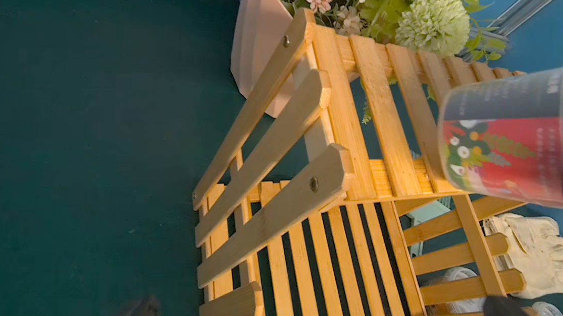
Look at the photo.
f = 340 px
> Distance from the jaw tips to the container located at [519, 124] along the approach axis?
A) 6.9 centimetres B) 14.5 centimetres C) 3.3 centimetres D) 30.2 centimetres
A
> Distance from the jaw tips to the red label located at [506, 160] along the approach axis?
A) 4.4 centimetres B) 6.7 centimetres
B
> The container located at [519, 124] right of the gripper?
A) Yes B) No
A
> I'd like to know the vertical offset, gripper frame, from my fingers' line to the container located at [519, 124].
1.5 centimetres up
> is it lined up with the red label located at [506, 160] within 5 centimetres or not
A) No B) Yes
A
